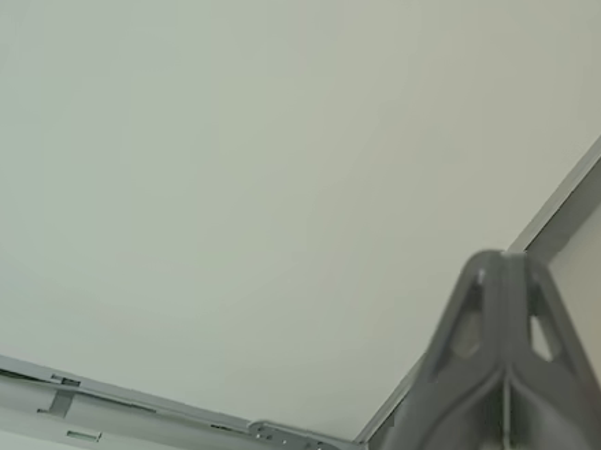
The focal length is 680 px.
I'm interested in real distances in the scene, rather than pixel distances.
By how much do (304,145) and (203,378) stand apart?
0.387 m

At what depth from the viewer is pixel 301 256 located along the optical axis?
0.849 metres

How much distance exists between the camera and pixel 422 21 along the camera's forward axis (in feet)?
2.200

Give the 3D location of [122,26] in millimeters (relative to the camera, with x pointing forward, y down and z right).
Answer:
(700, -188, -163)

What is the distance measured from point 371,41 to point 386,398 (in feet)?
1.775

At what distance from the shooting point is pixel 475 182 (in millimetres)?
772

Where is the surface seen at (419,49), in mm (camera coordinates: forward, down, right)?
(688, -180, 121)

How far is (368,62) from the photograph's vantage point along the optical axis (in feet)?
2.297

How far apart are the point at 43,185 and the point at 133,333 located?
0.227 meters

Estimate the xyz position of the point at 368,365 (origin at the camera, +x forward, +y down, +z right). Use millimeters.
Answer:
(954, 198, 96)

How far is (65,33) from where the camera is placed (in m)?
0.703

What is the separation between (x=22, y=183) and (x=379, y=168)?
14.83 inches

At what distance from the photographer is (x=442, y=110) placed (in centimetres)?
72.3

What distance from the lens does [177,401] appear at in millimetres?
1004

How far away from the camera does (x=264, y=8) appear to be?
2.229 feet

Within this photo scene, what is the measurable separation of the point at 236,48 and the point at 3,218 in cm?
32.9

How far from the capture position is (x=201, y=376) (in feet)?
3.199

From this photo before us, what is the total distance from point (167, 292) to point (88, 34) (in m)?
0.324
